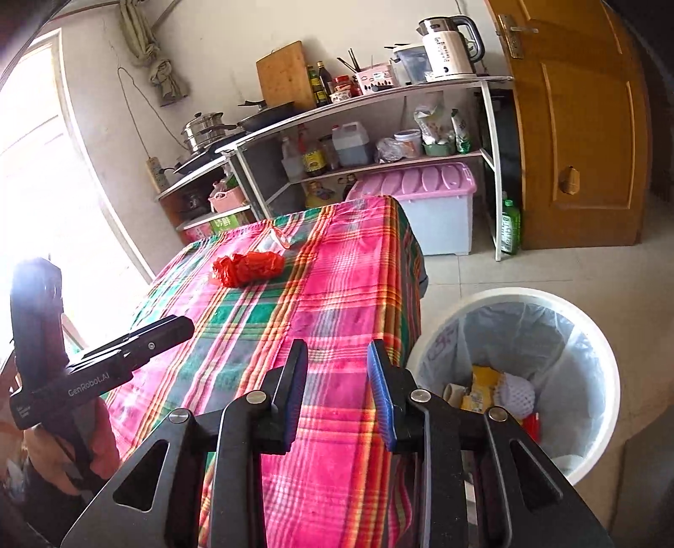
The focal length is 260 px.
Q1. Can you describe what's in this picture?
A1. A gripper's dark jaws reach toward a table with a bright plaid tablecloth and a crumpled red plastic bag on it, with a lined trash bin to the right and kitchen shelves and a wooden door behind.

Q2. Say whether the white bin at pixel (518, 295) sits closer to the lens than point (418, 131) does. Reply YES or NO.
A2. YES

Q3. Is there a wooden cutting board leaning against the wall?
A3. Yes, on the top shelf.

